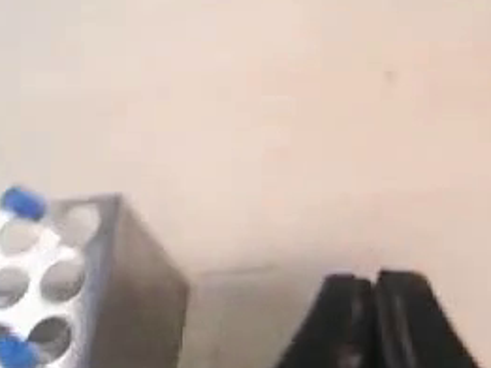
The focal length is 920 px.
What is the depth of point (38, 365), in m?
0.356
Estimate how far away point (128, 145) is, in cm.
55.1
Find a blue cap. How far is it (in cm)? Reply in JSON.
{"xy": [19, 201], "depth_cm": 37.7}
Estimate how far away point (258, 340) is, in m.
0.445
